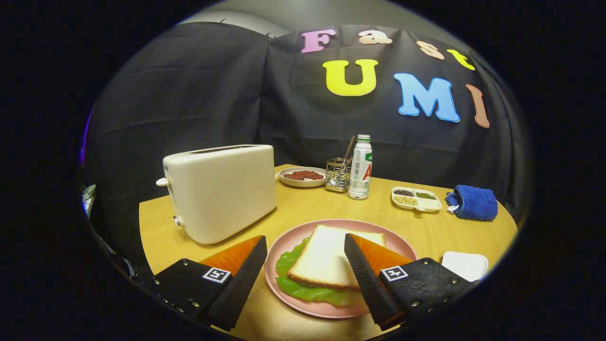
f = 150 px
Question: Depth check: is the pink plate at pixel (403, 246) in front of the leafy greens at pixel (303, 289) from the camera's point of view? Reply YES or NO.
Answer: NO

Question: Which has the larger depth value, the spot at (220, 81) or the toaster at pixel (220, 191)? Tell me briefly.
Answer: The spot at (220, 81) is the farther one.

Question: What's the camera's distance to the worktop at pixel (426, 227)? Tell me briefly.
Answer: It's about 262 millimeters away.

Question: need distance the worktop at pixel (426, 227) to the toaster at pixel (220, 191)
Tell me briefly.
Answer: It's about 428 millimeters.

